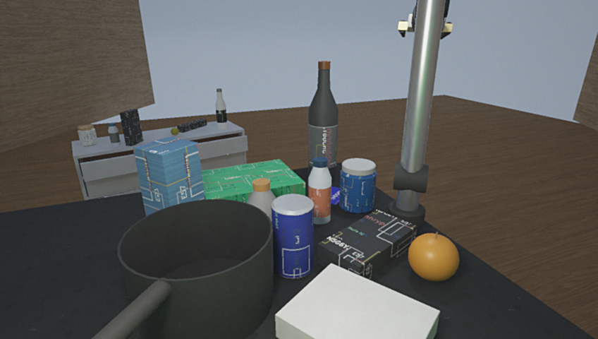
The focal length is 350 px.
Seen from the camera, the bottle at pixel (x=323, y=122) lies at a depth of 84.4 centimetres.
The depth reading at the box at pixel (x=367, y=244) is 57.2 centimetres.
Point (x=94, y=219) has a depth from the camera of 73.5 centimetres.
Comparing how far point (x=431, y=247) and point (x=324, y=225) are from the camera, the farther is point (x=324, y=225).
